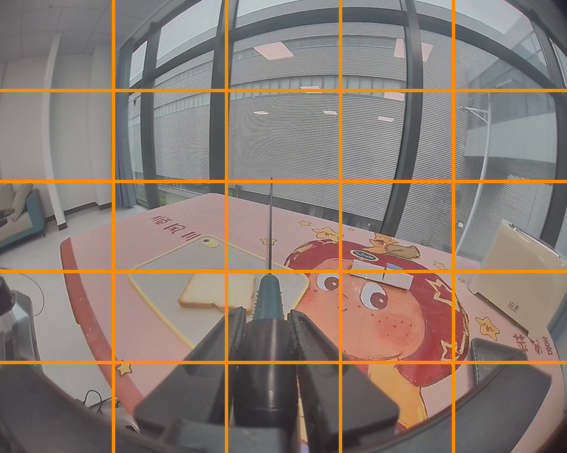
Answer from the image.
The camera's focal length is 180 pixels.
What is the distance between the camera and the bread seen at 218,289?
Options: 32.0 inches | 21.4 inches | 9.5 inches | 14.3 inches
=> 9.5 inches
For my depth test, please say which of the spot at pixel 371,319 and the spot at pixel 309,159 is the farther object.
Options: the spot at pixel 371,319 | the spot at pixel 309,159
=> the spot at pixel 309,159
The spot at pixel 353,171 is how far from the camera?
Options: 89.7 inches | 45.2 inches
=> 45.2 inches
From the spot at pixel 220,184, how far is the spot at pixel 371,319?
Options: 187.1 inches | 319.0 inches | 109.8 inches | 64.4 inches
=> 64.4 inches
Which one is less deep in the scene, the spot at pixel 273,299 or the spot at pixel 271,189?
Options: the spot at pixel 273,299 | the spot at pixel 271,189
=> the spot at pixel 273,299
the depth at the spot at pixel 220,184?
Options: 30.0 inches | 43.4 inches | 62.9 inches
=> 62.9 inches
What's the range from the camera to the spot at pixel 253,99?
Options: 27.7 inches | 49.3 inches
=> 49.3 inches
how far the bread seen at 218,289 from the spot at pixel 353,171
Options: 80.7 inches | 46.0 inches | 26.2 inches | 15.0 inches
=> 46.0 inches
